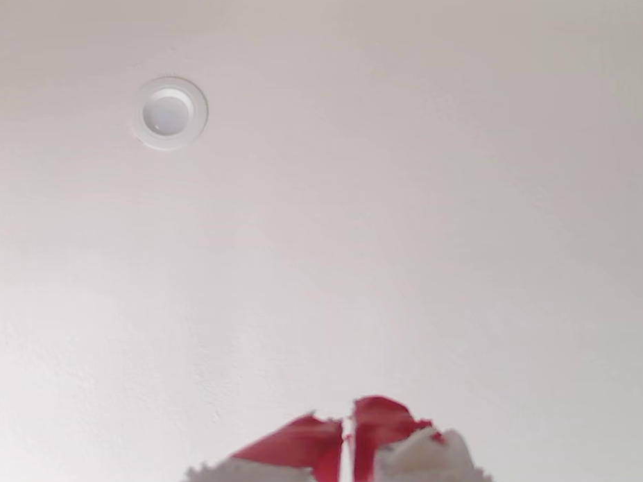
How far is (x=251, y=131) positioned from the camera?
0.950 metres

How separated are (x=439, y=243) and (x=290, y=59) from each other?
272 millimetres

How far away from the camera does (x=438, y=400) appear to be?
89.7 cm

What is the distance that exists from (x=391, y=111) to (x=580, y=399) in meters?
0.392

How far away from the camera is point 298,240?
3.034 ft

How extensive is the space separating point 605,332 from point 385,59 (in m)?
0.408

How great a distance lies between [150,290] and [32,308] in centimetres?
13.2

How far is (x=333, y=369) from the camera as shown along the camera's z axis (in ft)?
2.938

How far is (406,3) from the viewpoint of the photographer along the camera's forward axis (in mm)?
1005

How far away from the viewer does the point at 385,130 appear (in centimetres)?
96.2

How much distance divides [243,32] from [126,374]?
0.415 m

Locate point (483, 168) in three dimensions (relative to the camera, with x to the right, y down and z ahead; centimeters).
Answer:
(18.5, -8.3, 96.2)

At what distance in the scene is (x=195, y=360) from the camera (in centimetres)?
88.6

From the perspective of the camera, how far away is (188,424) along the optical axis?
2.855ft

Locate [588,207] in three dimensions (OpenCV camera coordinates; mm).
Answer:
(315, -40, 964)

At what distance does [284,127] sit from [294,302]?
0.648ft

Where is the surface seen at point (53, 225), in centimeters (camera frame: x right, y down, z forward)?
(-29.4, -1.7, 90.7)

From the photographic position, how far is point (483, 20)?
3.311ft
